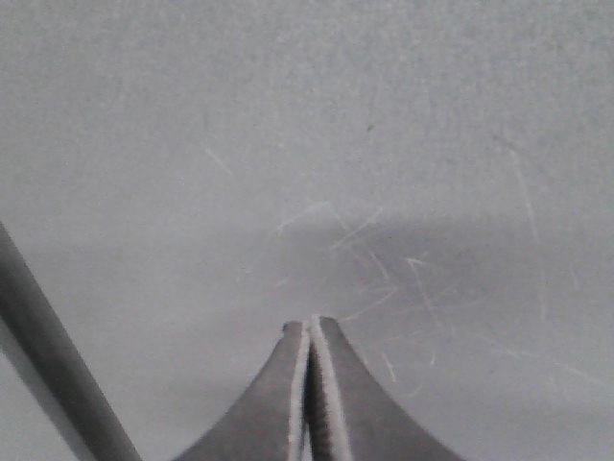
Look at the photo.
> Say which is more distant from the camera: the surface at (370, 364) or the surface at (318, 226).
surface at (370, 364)
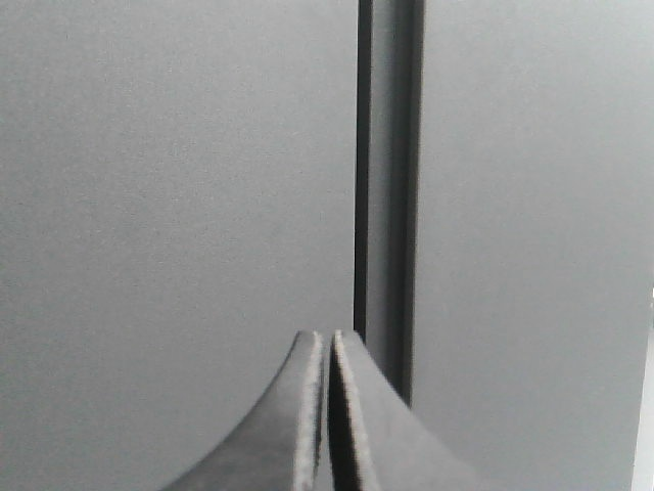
> Say which is more distant from the camera: the surface at (153, 403) or the surface at (93, 95).
surface at (153, 403)
